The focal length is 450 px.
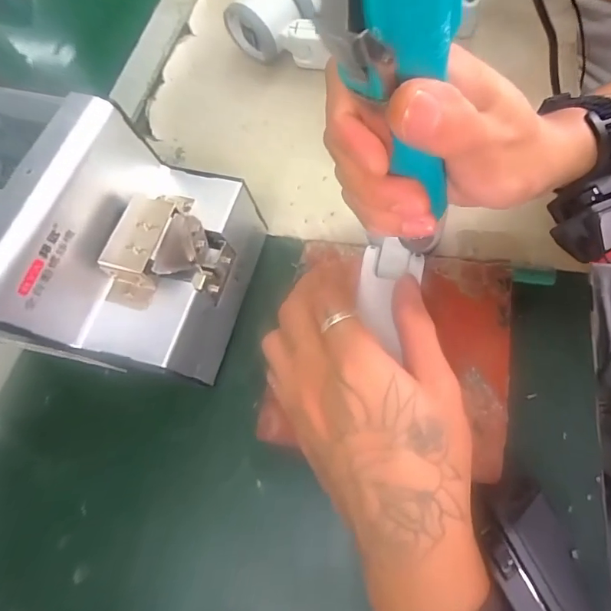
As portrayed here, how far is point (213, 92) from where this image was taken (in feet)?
1.402

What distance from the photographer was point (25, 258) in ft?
0.775

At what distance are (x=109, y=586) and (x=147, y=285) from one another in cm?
18.0

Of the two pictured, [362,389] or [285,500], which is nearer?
[362,389]

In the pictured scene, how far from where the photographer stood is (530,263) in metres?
0.320

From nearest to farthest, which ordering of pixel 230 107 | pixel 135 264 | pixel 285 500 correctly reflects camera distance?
pixel 135 264, pixel 285 500, pixel 230 107

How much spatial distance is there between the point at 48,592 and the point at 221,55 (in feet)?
1.411

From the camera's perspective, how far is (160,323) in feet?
0.919

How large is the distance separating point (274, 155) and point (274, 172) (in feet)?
0.062

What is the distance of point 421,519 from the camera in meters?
0.210

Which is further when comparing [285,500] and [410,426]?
[285,500]

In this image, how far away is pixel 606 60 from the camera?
1.532 feet

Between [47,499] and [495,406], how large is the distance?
0.279m

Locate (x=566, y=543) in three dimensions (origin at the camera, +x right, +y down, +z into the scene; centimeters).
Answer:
(15.8, 14.0, 27.4)

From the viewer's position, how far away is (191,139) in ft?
1.354

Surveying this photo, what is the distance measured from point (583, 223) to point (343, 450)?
0.572 feet

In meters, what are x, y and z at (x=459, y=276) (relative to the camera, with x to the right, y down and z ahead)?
(0.105, -0.021, 0.290)

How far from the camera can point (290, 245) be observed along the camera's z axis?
0.362m

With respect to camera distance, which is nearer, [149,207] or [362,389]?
[362,389]

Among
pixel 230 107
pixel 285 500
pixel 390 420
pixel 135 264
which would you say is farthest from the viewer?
pixel 230 107

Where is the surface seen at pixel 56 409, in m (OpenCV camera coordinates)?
(-0.158, 0.062, 0.349)

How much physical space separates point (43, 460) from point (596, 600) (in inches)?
13.48

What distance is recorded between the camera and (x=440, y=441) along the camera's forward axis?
21.4cm
